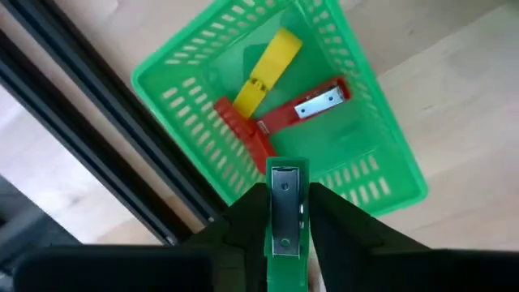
> Compute the left/right, up/down and forward/back components of the move to the yellow stapler seen at (263, 69), in the hand frame. Measure in cm.
left 0.9 / up 4.5 / forward 8.5
> How far left or right of the fingertips is the red stapler seen at (304, 109), in cm?
right 1.9
> my fingertips and the green stapler seen at (285, 195): how far apart, in cm?
1.2
> Going 5cm along the direction the fingers point: short of the red stapler seen at (304, 109) still?
Yes
